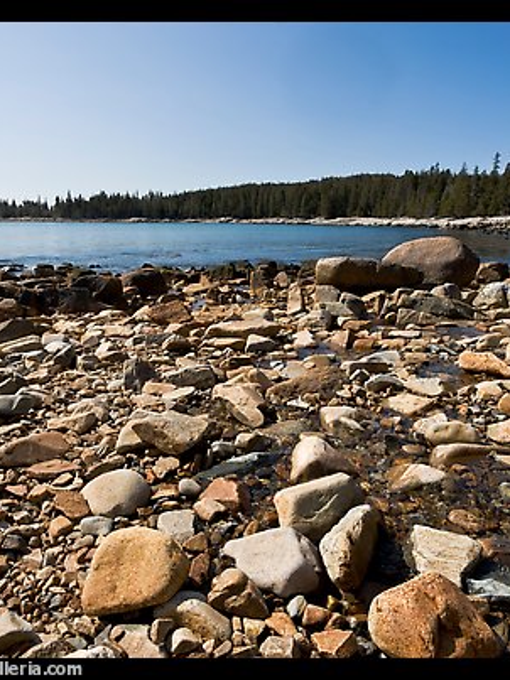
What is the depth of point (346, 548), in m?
1.849
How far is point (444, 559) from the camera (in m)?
1.916
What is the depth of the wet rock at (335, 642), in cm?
150.5
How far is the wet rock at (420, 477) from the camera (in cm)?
255.7
